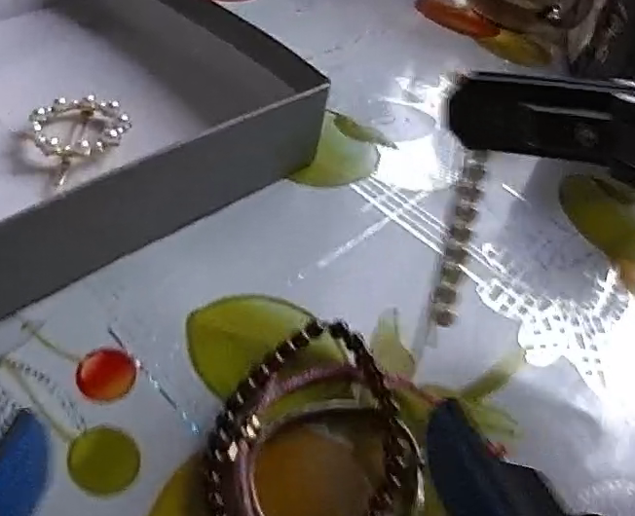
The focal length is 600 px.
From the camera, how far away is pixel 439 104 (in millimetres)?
289

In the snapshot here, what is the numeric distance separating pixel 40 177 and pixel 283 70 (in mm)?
102

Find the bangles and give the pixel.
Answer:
(312,464)

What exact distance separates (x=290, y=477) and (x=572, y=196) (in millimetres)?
188

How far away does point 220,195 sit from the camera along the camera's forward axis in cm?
20.4

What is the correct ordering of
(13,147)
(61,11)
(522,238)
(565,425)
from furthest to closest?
1. (61,11)
2. (522,238)
3. (13,147)
4. (565,425)

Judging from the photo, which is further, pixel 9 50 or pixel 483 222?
pixel 9 50

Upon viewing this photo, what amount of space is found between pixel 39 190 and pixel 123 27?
5.08 inches

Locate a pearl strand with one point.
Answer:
[463,240]

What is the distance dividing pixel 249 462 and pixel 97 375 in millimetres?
49

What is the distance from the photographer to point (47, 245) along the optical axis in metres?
0.156

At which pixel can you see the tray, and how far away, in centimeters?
(5, 250), 14.4 centimeters

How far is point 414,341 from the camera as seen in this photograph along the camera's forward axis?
0.611 feet

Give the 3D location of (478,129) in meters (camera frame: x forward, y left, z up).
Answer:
(0.150, -0.042, 0.033)

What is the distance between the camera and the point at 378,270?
0.670 ft

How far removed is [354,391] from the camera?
0.554ft

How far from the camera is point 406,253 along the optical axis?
21.2 centimetres

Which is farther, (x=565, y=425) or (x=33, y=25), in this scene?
(x=33, y=25)

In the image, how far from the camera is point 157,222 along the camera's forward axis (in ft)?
0.619

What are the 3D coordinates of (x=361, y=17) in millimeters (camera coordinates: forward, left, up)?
(348, -30, 147)
